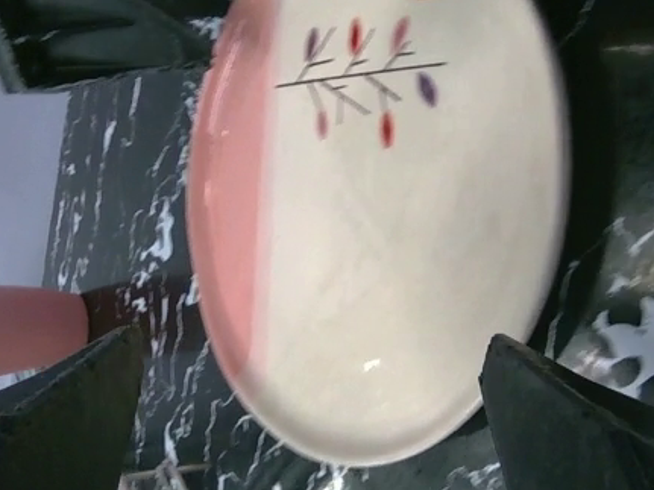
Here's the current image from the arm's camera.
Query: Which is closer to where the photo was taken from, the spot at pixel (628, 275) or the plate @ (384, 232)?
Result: The spot at pixel (628, 275)
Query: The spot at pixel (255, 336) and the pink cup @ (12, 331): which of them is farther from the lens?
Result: The pink cup @ (12, 331)
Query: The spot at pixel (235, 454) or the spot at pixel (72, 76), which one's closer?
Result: The spot at pixel (72, 76)
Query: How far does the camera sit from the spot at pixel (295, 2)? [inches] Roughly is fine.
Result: Around 10 in
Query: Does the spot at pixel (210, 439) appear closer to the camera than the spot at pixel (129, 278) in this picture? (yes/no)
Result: Yes
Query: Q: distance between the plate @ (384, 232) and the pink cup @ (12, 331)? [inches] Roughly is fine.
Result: Around 14 in
